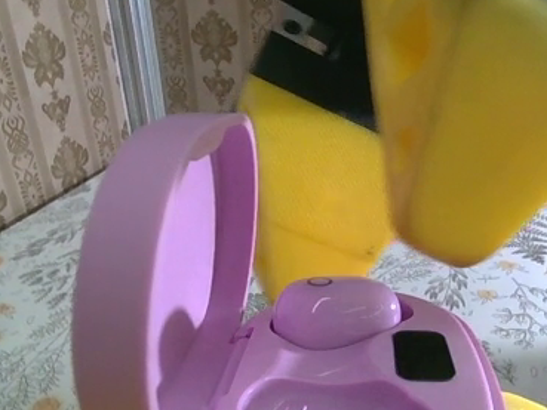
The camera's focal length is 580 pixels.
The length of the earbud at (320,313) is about 2 cm.
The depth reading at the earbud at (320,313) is 9 cm.
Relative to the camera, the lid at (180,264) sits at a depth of 8 cm.
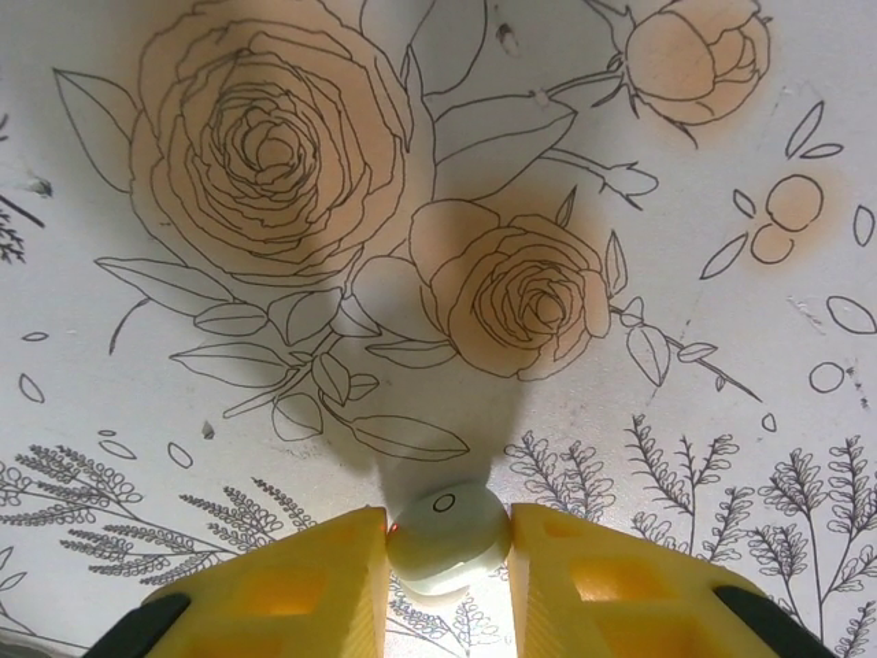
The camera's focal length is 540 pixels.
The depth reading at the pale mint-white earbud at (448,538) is 9 cm.
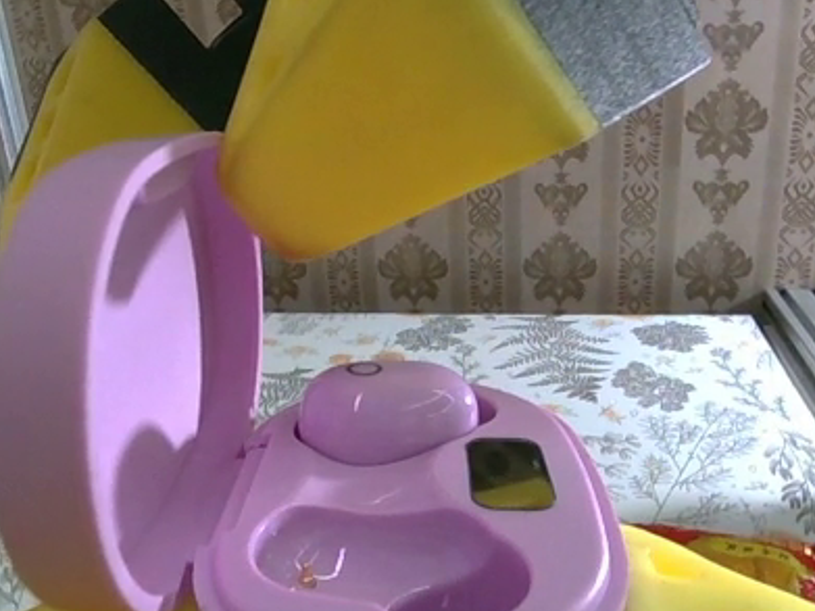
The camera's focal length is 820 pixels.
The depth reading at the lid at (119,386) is 7 cm.
